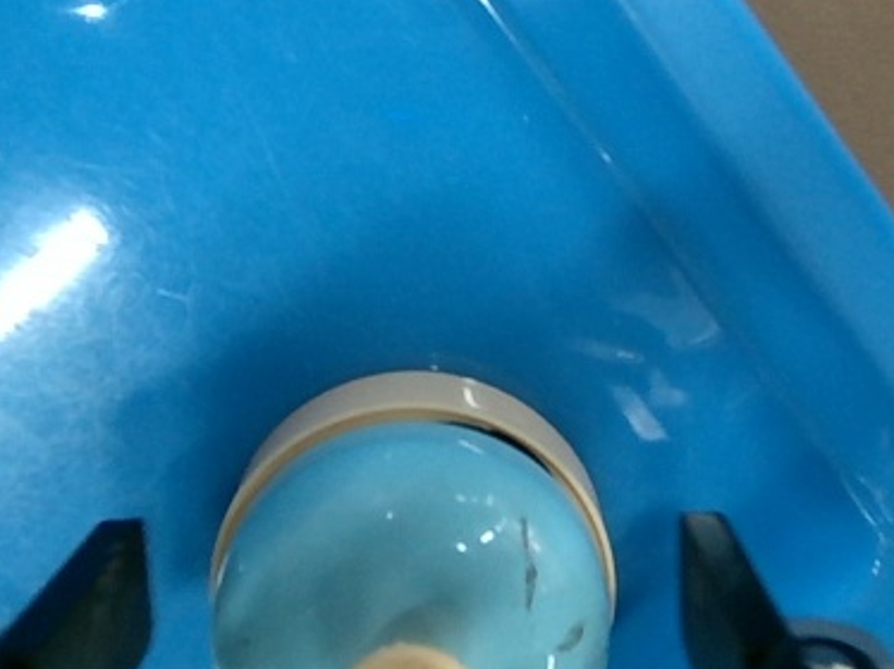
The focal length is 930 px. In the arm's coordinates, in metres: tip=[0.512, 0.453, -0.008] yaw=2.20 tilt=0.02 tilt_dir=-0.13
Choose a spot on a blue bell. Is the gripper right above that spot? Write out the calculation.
Blue bell: at (424, 541)
Spot straight below the gripper: (413, 536)
Error right in the image ~ 0.005 m
Error up in the image ~ 0.016 m
Image right, in the arm's axes = (cos(yaw), sin(yaw)) = (cos(2.20), sin(2.20)) = (-0.589, 0.808)
Image up, in the arm's axes = (-sin(yaw), cos(yaw)) = (-0.808, -0.589)
Move = error right * image right + error up * image up = 0.005 * (-0.589, 0.808) + 0.016 * (-0.808, -0.589) = (-0.016, -0.005) m
Goal = tip + move = (0.512, 0.453) + (-0.016, -0.005) = (0.496, 0.448) m
Length of the move = sqrt((-0.016)**2 + (-0.005)**2) = 0.017 m
Lined up (within 0.02 m)? 0.017 < 0.02, so yes
